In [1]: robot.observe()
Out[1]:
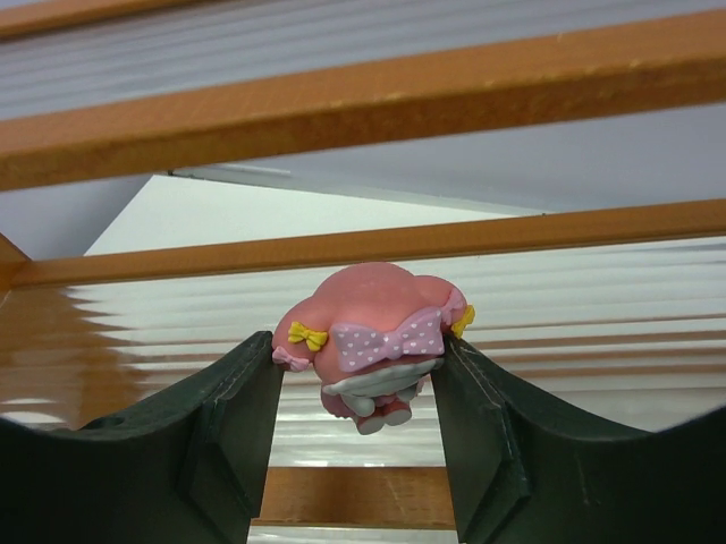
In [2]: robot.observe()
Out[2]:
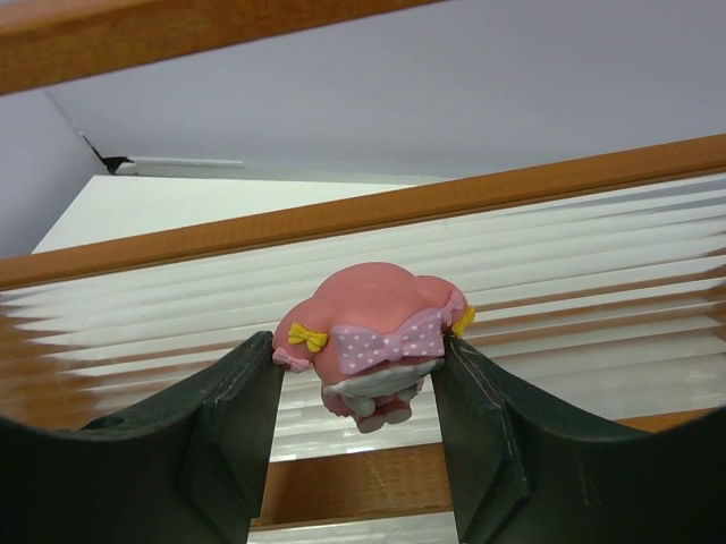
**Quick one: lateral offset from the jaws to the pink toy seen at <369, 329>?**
Right by 0.005 m.

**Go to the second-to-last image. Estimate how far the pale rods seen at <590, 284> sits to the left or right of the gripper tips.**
Right by 0.112 m.

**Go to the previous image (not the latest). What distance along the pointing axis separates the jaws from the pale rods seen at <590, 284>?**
0.049 m.

